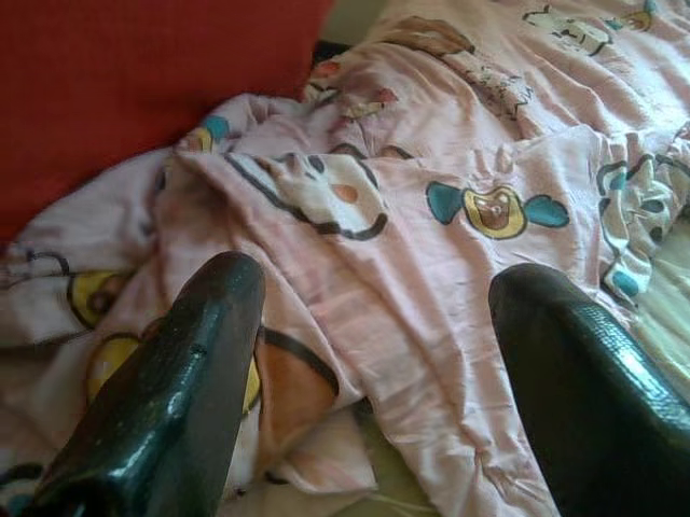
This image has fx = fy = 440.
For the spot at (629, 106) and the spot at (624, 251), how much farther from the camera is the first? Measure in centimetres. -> 19.3
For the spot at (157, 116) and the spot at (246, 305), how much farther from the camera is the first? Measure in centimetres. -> 31.8
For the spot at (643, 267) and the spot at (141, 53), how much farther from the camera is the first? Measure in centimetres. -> 13.2
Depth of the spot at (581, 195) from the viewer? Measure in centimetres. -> 47.3
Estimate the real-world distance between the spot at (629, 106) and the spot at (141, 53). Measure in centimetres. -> 68.4
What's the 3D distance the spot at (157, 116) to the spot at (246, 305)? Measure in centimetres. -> 38.2
